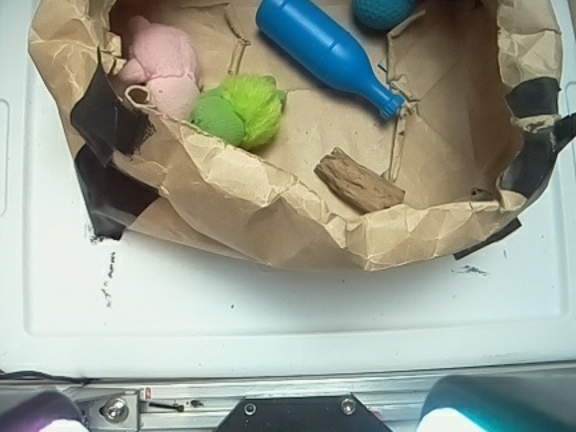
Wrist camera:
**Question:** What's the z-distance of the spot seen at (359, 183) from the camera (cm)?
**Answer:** Close to 29 cm.

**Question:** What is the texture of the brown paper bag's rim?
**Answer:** Crumpled and wrinkled

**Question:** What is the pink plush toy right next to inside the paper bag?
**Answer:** The pink plush toy is next to a green toy with a fuzzy part.

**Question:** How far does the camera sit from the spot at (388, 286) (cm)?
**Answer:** The depth is 30 cm.

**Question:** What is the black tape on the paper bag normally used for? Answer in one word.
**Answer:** Sticking

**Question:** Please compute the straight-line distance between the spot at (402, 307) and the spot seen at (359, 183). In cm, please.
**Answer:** It's about 9 cm.

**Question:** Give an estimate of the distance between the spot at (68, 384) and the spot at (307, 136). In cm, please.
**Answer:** They're about 23 cm apart.

